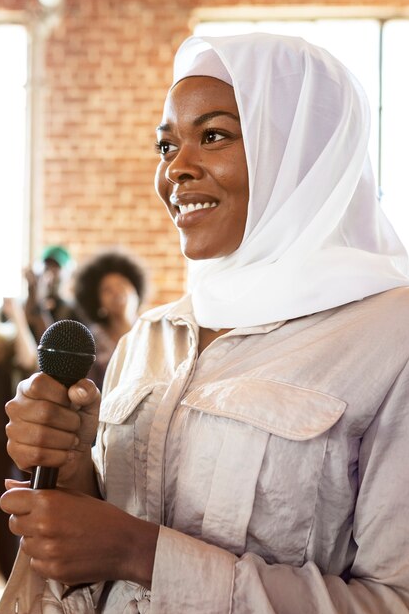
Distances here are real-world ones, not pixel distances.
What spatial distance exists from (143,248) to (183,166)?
430 centimetres

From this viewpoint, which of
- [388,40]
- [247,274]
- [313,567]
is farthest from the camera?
[388,40]

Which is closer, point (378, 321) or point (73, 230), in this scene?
point (378, 321)

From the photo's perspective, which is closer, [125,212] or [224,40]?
[224,40]

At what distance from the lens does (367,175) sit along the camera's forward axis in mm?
1573

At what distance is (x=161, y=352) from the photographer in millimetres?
1644

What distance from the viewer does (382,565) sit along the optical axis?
4.06 feet

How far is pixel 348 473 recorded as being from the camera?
130cm

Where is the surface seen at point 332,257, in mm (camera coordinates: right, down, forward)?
(240, -93, 1423)

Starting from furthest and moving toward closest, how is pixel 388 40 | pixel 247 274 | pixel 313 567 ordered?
pixel 388 40 → pixel 247 274 → pixel 313 567

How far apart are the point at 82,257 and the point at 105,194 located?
1.69 feet

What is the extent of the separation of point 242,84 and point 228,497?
800mm

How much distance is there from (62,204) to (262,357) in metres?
4.69

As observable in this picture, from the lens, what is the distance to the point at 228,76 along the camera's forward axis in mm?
1572

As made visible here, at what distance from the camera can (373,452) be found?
4.11ft

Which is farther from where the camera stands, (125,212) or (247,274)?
(125,212)

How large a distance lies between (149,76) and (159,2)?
0.57 metres

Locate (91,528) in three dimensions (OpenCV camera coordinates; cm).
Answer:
(-18, 35, 119)

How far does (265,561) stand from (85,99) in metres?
5.08

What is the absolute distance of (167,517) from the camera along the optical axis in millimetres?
1410

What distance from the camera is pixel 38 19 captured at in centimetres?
589

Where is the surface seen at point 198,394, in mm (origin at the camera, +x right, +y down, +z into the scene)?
(-11, 160, 1390)

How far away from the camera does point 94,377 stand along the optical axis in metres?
4.24
